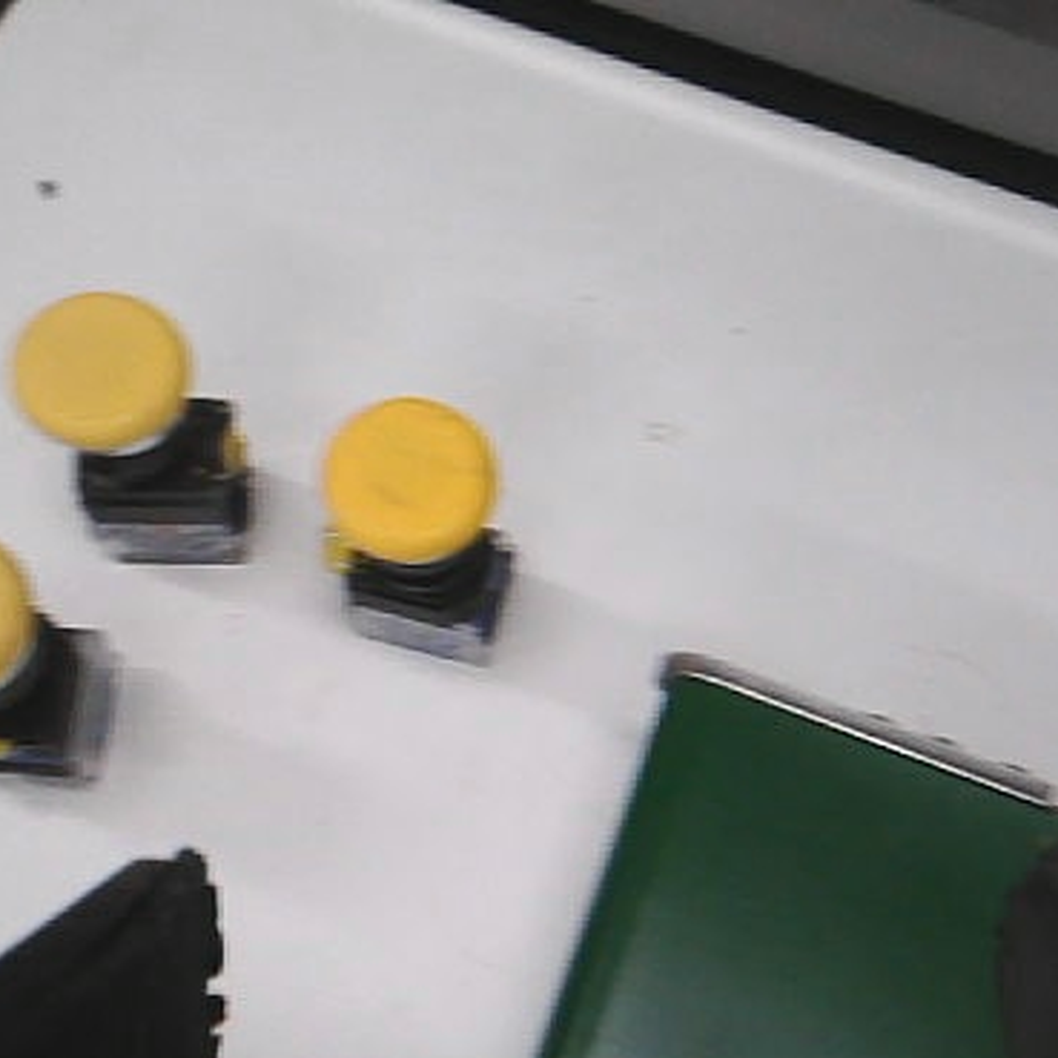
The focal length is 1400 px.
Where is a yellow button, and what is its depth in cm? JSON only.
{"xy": [101, 359], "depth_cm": 30.1}
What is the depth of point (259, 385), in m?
0.386
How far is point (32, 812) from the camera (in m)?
0.341
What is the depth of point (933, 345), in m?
0.401
